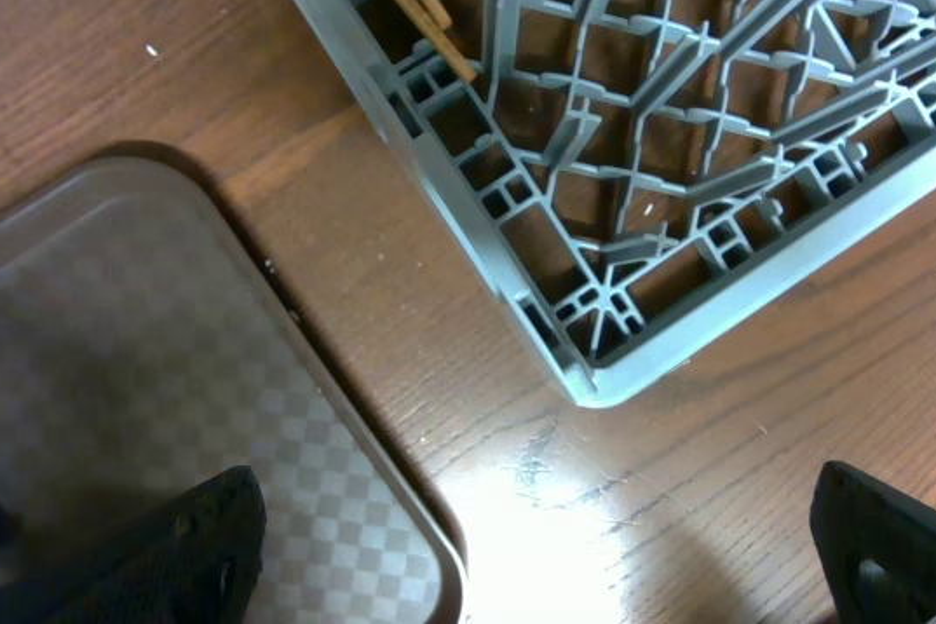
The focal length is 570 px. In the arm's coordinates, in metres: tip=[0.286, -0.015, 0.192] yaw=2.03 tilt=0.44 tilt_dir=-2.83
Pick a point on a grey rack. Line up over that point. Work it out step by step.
Grey rack: at (888, 67)
Going straight down, the gripper lands at: (500, 375)
Error right in the image: about 0.195 m
Error up in the image: about 0.160 m
Image right, in the arm's axes = (cos(yaw), sin(yaw)) = (cos(2.03), sin(2.03)) = (-0.443, 0.896)
Image up, in the arm's axes = (-sin(yaw), cos(yaw)) = (-0.896, -0.443)
Move = error right * image right + error up * image up = 0.195 * (-0.443, 0.896) + 0.160 * (-0.896, -0.443) = (-0.230, 0.104) m
Target = tip + move = (0.286, -0.015) + (-0.230, 0.104) = (0.056, 0.089) m
Distance to move = sqrt((-0.230)^2 + 0.104^2) = 0.252 m
Lined up before moving (within 0.02 m)? 0.252 >= 0.02, so no
